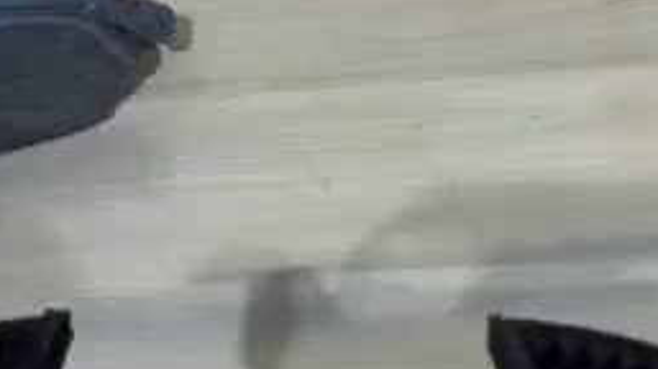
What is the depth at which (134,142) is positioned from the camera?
1.491 feet

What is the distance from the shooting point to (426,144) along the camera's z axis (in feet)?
1.480

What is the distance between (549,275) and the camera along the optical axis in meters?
0.445

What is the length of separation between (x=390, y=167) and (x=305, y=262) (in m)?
0.060

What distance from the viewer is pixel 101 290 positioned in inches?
17.67

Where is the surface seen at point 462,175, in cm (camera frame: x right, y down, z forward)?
(6.2, -0.4, 45.0)

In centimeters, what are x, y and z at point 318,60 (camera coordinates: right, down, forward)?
(-0.5, -5.9, 45.5)

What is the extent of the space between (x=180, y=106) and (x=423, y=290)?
0.482ft

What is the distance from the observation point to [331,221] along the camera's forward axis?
0.449 meters

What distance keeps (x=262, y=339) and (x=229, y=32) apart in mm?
149

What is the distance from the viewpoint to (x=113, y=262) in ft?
1.476

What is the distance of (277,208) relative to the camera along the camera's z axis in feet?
1.477

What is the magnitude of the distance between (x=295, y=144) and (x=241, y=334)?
0.095m

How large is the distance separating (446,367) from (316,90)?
0.478ft

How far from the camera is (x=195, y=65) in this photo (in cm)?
45.7

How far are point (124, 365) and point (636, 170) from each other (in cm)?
26.0

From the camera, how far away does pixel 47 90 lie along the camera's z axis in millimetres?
419

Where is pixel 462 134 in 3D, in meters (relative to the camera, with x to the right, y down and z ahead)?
(0.062, -0.023, 0.451)
